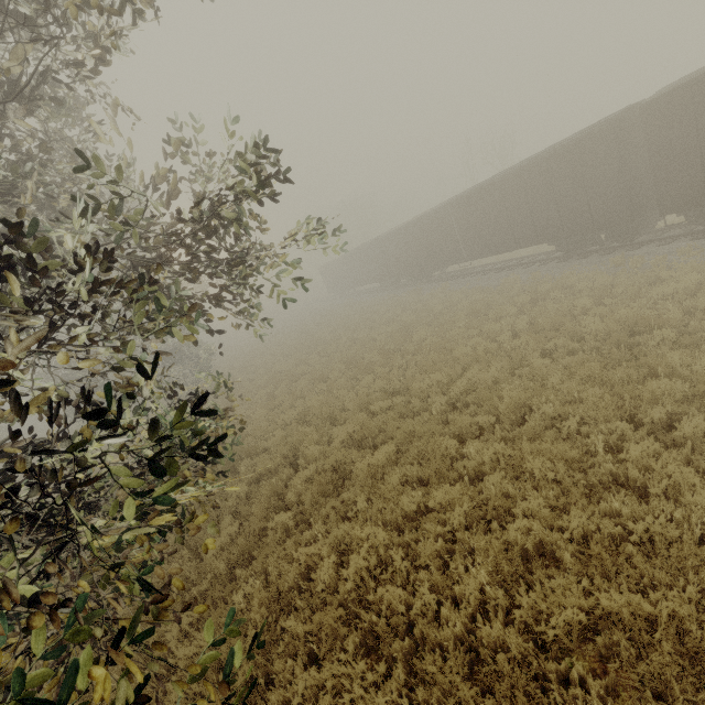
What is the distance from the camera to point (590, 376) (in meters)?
7.41

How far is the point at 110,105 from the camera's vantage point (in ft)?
19.2

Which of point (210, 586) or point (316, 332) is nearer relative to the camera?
point (210, 586)

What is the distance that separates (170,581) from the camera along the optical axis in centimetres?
267

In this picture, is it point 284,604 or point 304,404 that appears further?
point 304,404

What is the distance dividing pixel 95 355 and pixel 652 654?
20.0 feet

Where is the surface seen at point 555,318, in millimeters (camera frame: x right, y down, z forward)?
(6230, -1030, 10805)

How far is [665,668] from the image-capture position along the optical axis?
3.03 m

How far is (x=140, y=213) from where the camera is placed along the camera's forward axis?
13.1 ft

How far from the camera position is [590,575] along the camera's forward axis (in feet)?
13.3

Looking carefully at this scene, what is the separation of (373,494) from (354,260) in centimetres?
3207

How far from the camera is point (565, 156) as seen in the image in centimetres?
1405

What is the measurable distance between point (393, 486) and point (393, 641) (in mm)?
2793

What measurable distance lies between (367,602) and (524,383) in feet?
19.6

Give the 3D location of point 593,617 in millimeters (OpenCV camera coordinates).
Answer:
(2513, 2766, 3680)

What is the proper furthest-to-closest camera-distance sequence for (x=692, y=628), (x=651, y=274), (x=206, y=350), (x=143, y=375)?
1. (x=206, y=350)
2. (x=651, y=274)
3. (x=692, y=628)
4. (x=143, y=375)

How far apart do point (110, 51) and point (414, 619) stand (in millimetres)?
8792

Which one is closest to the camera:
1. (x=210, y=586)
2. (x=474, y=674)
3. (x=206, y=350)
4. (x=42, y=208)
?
(x=474, y=674)

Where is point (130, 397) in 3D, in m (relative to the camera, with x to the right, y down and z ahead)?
(-1.27, 0.25, 2.01)

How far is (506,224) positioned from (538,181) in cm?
268

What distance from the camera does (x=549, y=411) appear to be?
7.09m

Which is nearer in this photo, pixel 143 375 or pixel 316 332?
pixel 143 375

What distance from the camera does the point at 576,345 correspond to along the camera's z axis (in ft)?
30.3
